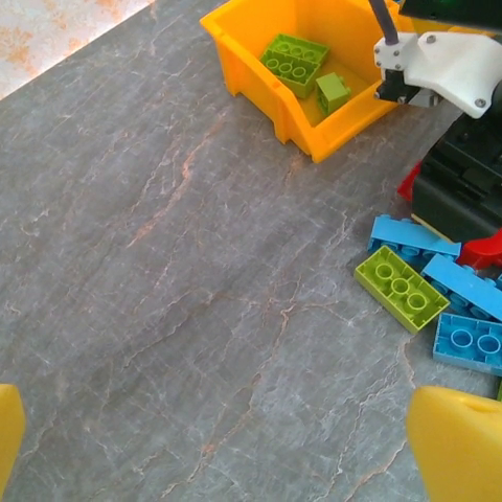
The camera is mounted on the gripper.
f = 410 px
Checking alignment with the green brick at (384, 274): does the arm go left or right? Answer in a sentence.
In this image, the green brick at (384, 274) sits on the gripper's right.
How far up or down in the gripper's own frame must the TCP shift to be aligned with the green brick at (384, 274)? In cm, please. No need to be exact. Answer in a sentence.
For the arm to point straight at the green brick at (384, 274), its up/down shift in the gripper frame is 9 centimeters down.
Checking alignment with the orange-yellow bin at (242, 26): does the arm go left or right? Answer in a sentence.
In this image, the orange-yellow bin at (242, 26) sits on the gripper's right.
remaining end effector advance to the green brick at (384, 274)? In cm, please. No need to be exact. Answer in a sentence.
Moving straight along its axis, the tool tip reaches the level of the green brick at (384, 274) after 22 centimeters.
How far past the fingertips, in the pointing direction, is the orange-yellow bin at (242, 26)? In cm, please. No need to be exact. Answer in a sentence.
Counting only the direction the gripper points, the orange-yellow bin at (242, 26) is ahead of the jaw tips by 41 centimeters.
